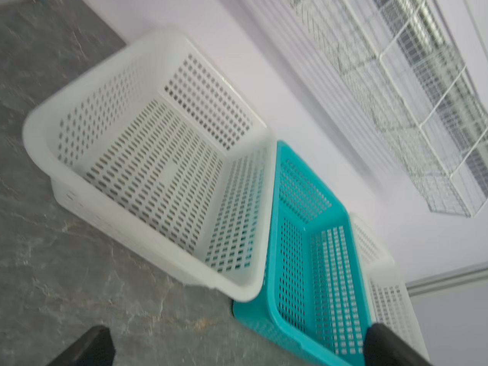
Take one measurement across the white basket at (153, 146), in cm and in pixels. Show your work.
True size ≈ 27.3 cm
Edges: (84, 74), (262, 278)
Size in pixels = √((262 - 84)² + (278 - 74)²) = 271 px
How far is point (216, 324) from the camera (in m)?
0.36
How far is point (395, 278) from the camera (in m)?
0.70
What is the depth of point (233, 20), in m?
0.47
